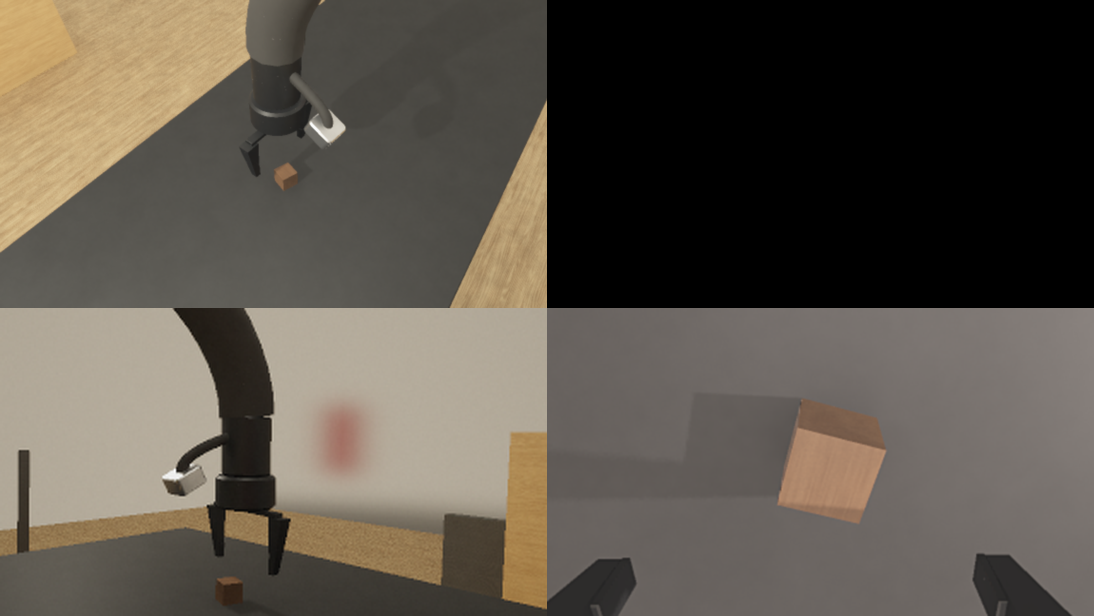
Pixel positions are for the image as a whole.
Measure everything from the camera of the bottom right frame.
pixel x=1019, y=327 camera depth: 5.9 inches
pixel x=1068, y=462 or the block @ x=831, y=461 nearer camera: the block @ x=831, y=461
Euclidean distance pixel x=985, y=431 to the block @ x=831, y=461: 2.5 inches
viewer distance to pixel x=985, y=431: 6.5 inches
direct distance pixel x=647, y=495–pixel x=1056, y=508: 6.4 inches
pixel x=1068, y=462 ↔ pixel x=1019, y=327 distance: 2.2 inches
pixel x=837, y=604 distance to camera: 8.0 inches
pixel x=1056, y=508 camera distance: 7.1 inches
